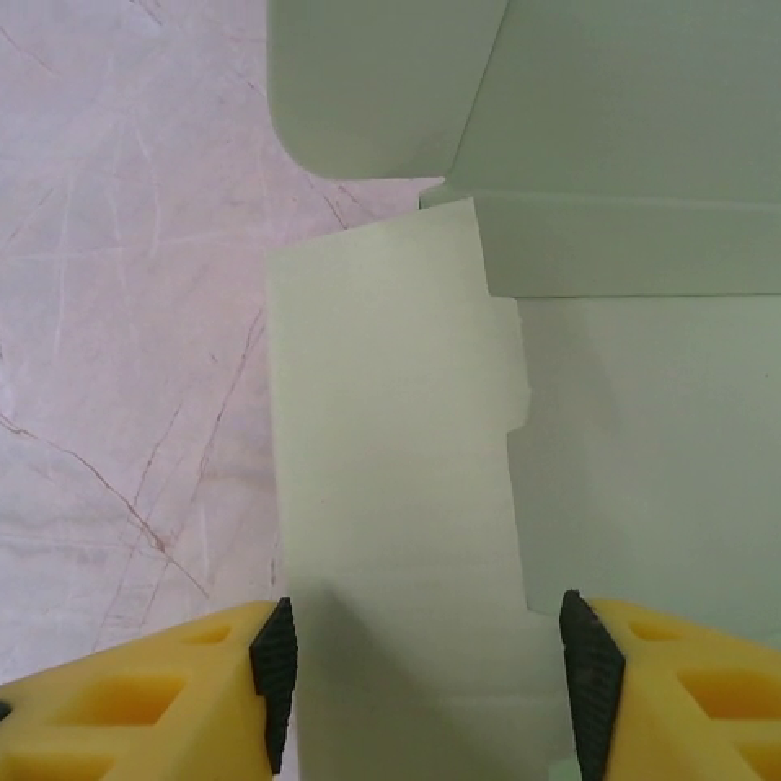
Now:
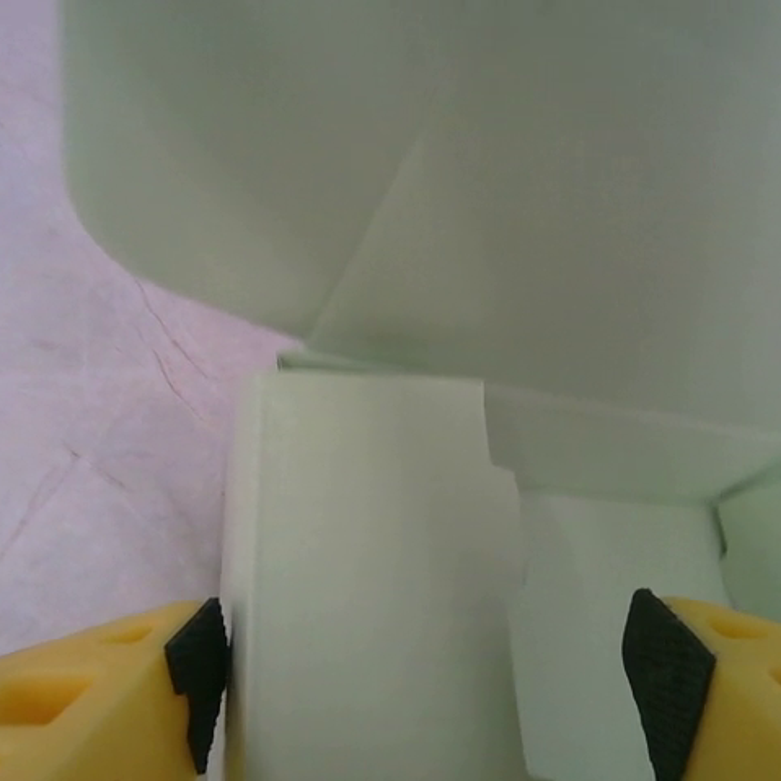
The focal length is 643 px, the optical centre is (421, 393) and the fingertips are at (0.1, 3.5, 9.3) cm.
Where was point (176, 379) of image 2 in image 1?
[348, 221]
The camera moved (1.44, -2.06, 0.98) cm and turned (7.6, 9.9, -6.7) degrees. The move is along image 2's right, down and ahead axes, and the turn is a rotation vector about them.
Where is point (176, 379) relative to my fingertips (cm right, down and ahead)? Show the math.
In image 1: (348, 221)
Lens distortion: small
Corrected for the turn = (348, 221) rotated by (-7.6, -9.9, 6.7) degrees = (252, 292)
Parallax in y = 292 - 379 = -87 px
Pixels from centre = 292 - 393 = -101 px
Depth = (focal length * move down - pixels from centre * move ahead) / parallax = (643 * (-2.06) - (-101) * 0.98) / (-87) = (-1324.58 - (-98.98)) / (-87) = -1225.6 / (-87) = 14.1 cm
Right of the camera = (x - centre x) * depth / focal length = (176 - 421) * 14.1 / 643 = -5.4 cm
Down from the camera = (y - centre y) * depth / focal length = (379 - 393) * 14.1 / 643 = -0.3 cm
From the fingertips = (right, down, depth) - fingertips = (-5.4, -0.3, 14.1) - (0.1, 3.5, 9.3) = (-5.5, -3.8, 4.8) cm
Between the fingers? no
